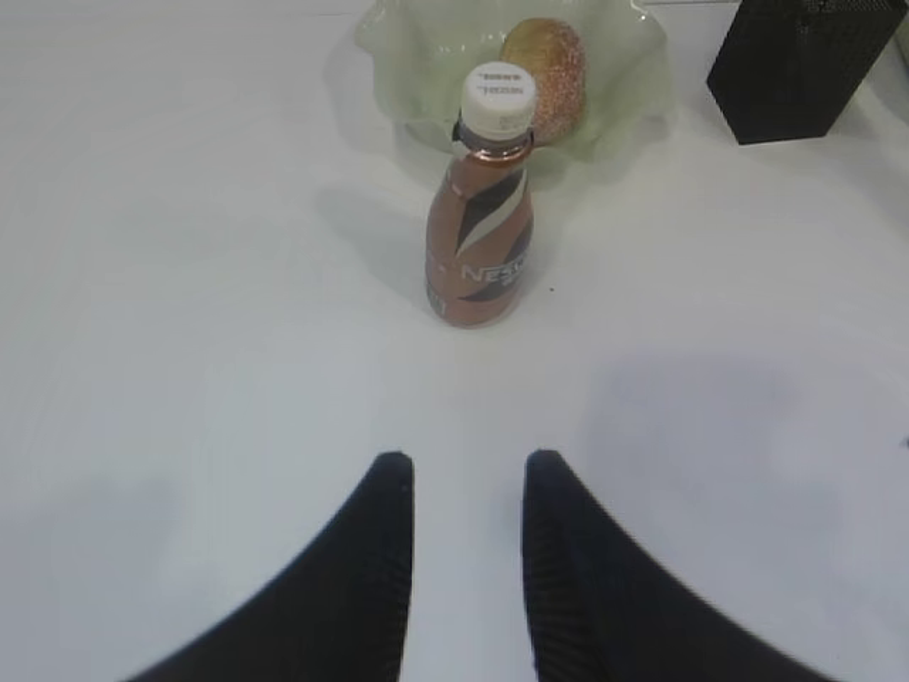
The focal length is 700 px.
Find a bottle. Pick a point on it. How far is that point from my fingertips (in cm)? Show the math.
Where the fingertips would meet: pixel (468, 502), depth ≈ 12.0 cm
Bottle: pixel (480, 213), depth ≈ 34.1 cm
Forward = object depth − fingertip depth = 34.1 − 12.0 = 22.1 cm
Right of the fingertips ≈ 1.0 cm
Down from the fingertips ≈ -8.3 cm
Total distance = √(forward² + right² + down²) = √(22.1² + 1.0² + (-8.3)²) = 23.6 cm
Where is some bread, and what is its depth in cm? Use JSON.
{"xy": [544, 46], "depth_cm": 47.1}
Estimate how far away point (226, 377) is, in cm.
40.1
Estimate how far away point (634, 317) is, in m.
0.437
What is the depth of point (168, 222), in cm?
45.6
